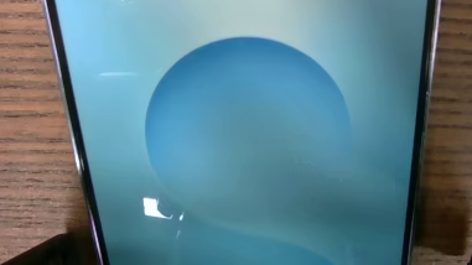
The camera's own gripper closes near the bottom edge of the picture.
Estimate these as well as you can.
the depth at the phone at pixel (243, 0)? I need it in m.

0.07

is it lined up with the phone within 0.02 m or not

No.

